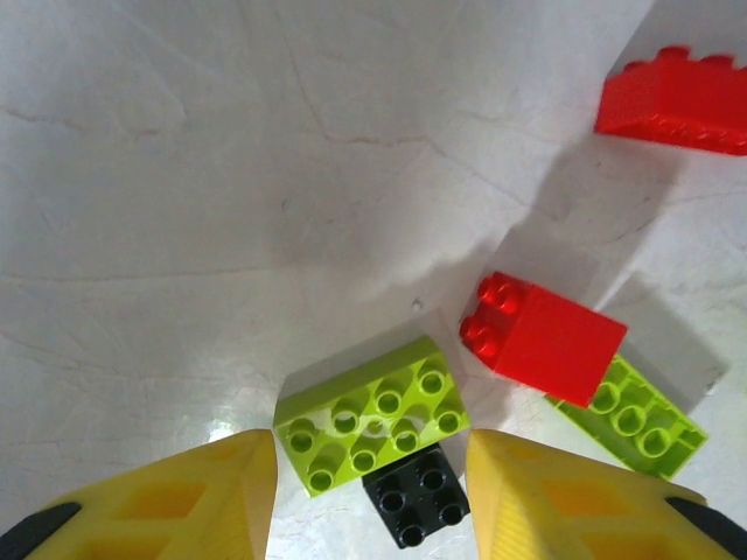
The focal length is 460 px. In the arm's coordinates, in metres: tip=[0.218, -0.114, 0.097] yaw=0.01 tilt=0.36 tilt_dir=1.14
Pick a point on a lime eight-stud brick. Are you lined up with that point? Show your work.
Lime eight-stud brick: at (371, 429)
Going straight down, the gripper lands at: (334, 347)
Offset right in the picture ≈ 0.011 m
Offset up in the picture ≈ -0.024 m
Picture right, in the arm's axes = (cos(yaw), sin(yaw)) = (cos(0.01), sin(0.01)) = (1.000, 0.010)
Picture up, in the arm's axes = (-sin(yaw), cos(yaw)) = (-0.010, 1.000)
Move = offset right × picture right + offset up × picture up = 0.011 × (1.000, 0.010) + (-0.024) × (-0.010, 1.000) = (0.011, -0.024) m
Target = tip + move = (0.218, -0.114) + (0.011, -0.024) = (0.229, -0.138) m
Distance to move = √(0.011² + (-0.024)²) = 0.026 m
Lined up (within 0.02 m)? 0.026 ≥ 0.02, so no
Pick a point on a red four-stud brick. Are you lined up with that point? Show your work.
Red four-stud brick: at (544, 338)
Going straight down, the gripper lands at: (334, 347)
Offset right in the picture ≈ 0.065 m
Offset up in the picture ≈ 0.009 m
Picture right, in the arm's axes = (cos(yaw), sin(yaw)) = (cos(0.01), sin(0.01)) = (1.000, 0.010)
Picture up, in the arm's axes = (-sin(yaw), cos(yaw)) = (-0.010, 1.000)
Move = offset right × picture right + offset up × picture up = 0.065 × (1.000, 0.010) + 0.009 × (-0.010, 1.000) = (0.065, 0.010) m
Target = tip + move = (0.218, -0.114) + (0.065, 0.010) = (0.283, -0.104) m
Distance to move = √(0.065² + 0.010²) = 0.066 m
Lined up (within 0.02 m)? 0.066 ≥ 0.02, so no
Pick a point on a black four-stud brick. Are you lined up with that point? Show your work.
Black four-stud brick: at (417, 498)
Going straight down, the gripper lands at: (334, 347)
Offset right in the picture ≈ 0.027 m
Offset up in the picture ≈ -0.052 m
Picture right, in the arm's axes = (cos(yaw), sin(yaw)) = (cos(0.01), sin(0.01)) = (1.000, 0.010)
Picture up, in the arm's axes = (-sin(yaw), cos(yaw)) = (-0.010, 1.000)
Move = offset right × picture right + offset up × picture up = 0.027 × (1.000, 0.010) + (-0.052) × (-0.010, 1.000) = (0.028, -0.052) m
Target = tip + move = (0.218, -0.114) + (0.028, -0.052) = (0.246, -0.166) m
Distance to move = √(0.028² + (-0.052)²) = 0.059 m
Lined up (within 0.02 m)? 0.059 ≥ 0.02, so no
